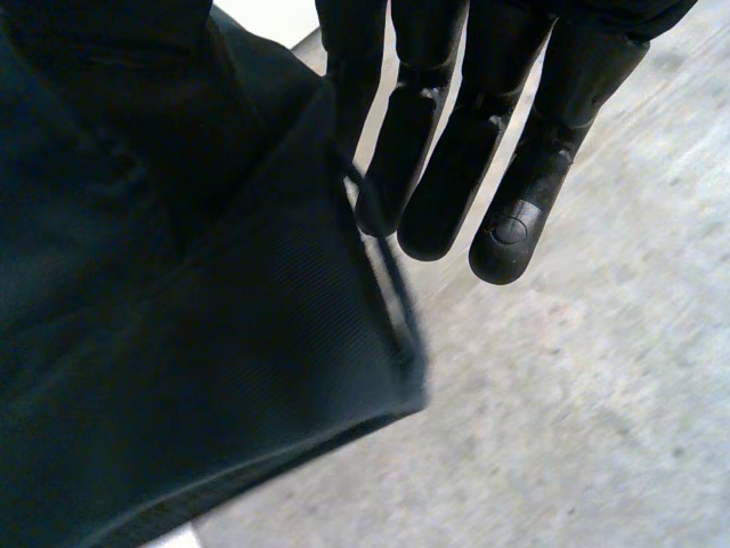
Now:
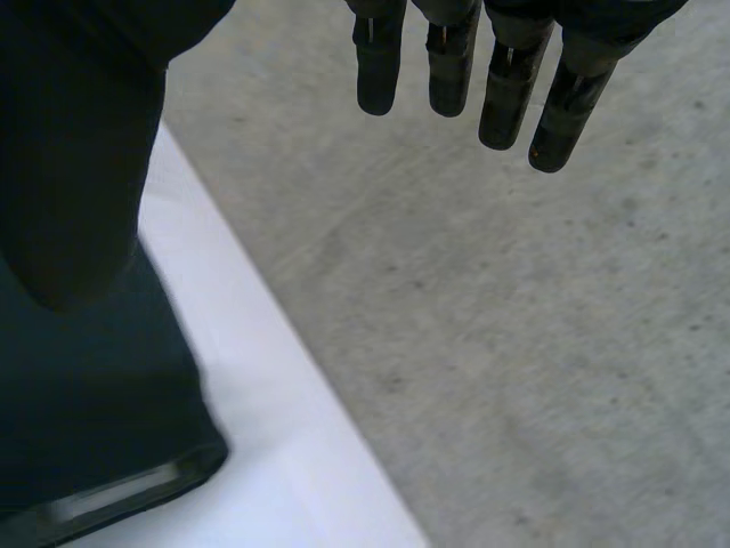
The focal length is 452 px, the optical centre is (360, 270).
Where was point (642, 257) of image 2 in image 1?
[482, 488]
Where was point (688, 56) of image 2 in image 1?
[500, 329]
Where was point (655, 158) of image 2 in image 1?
[485, 405]
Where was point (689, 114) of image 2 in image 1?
[505, 373]
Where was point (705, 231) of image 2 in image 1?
[524, 466]
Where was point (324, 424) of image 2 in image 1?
out of view
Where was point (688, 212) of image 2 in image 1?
[511, 451]
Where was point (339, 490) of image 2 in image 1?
out of view
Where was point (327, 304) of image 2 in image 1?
[235, 528]
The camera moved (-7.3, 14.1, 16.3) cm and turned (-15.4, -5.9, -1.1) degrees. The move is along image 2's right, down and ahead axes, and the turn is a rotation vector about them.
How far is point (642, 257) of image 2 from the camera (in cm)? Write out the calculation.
In image 1: (482, 488)
Lens distortion: small
Without the rotation = (482, 488) rotated by (15.4, 5.9, 1.1) degrees = (518, 359)
Disparity in x = 518 - 642 = -124 px
Pixels from centre = 518 - 360 = 158 px
Depth = (focal length * move right - pixels from centre * move ahead) / disparity = (452 * (-7.3) - 158 * 16.3) / (-124) = (-3299.6 - 2575.4) / (-124) = -5875 / (-124) = 47.4 cm
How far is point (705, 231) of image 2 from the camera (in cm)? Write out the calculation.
In image 1: (524, 466)
Lens distortion: small
Without the rotation = (524, 466) rotated by (15.4, 5.9, 1.1) degrees = (561, 342)
Disparity in x = 561 - 705 = -144 px
Pixels from centre = 561 - 360 = 201 px
Depth = (focal length * move right - pixels from centre * move ahead) / disparity = (452 * (-7.3) - 201 * 16.3) / (-144) = (-3299.6 - 3276.3) / (-144) = -6575.9 / (-144) = 45.7 cm
